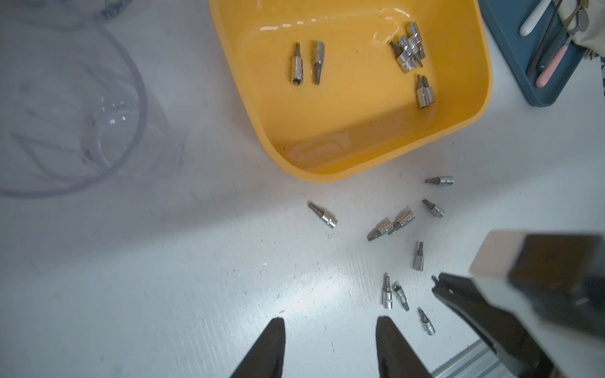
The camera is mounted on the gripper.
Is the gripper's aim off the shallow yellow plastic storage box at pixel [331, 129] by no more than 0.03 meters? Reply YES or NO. NO
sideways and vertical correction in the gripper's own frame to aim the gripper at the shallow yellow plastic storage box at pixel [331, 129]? right: 0.021 meters / up: 0.044 meters
